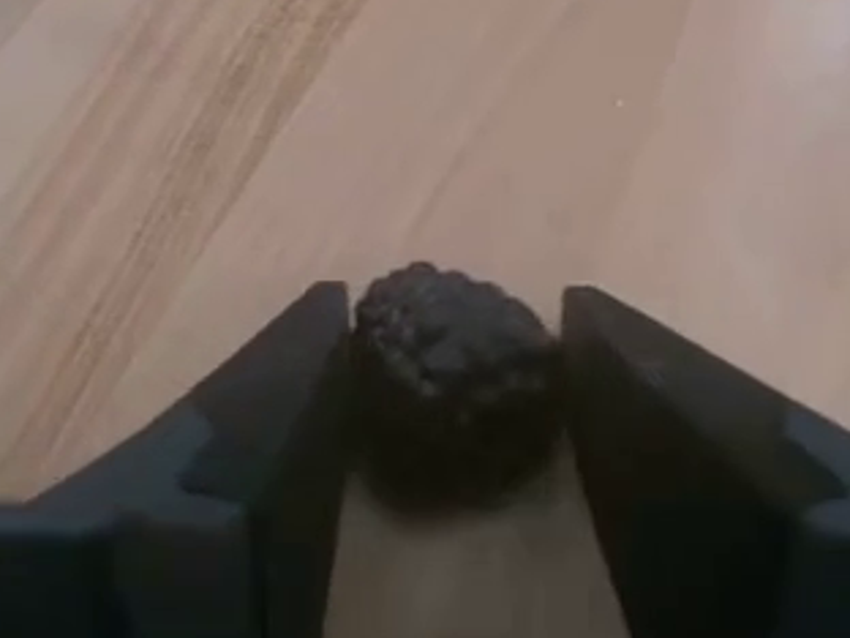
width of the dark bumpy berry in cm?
2.3
